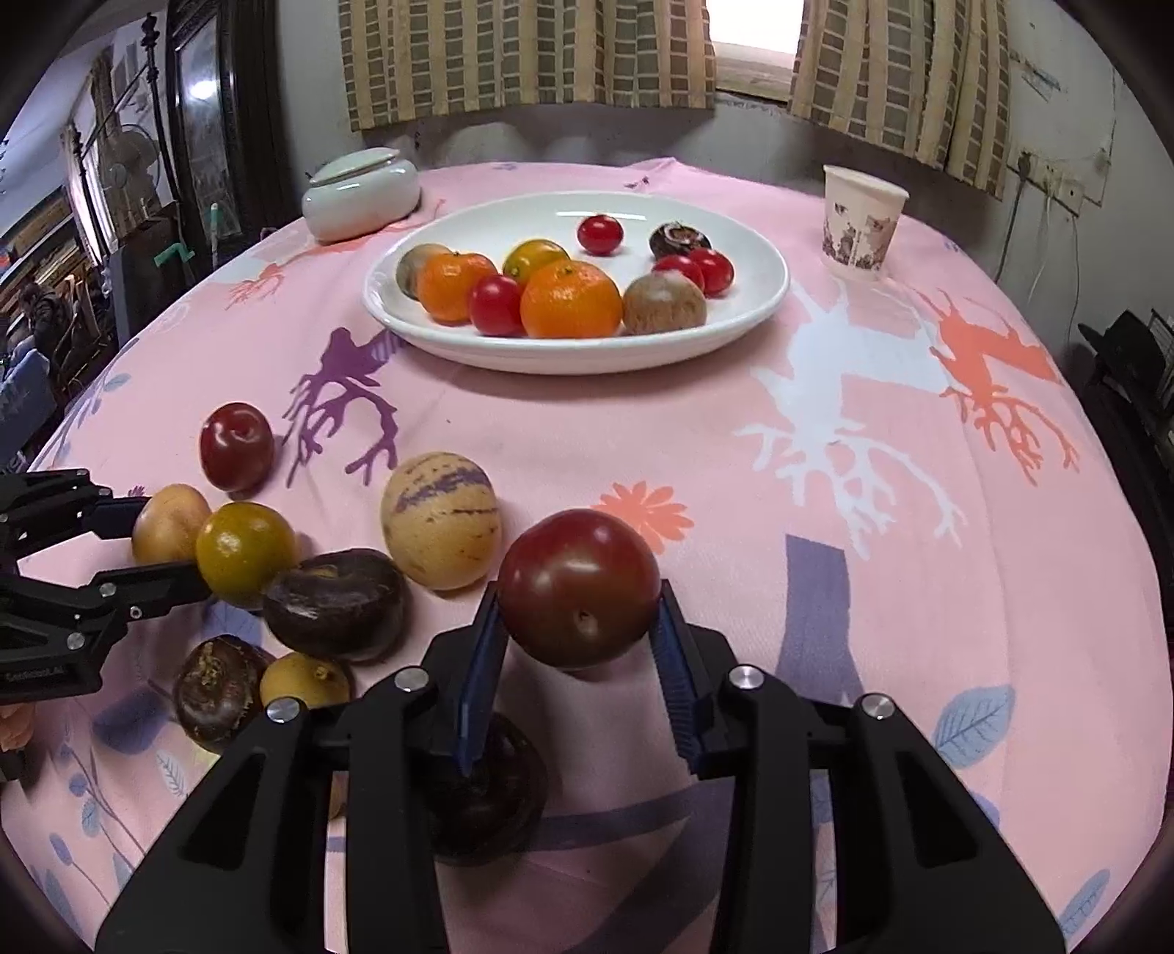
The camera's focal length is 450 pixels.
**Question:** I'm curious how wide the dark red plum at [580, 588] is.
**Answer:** 39 mm

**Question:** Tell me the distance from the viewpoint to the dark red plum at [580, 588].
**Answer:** 97 mm

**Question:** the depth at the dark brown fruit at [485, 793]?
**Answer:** 83 mm

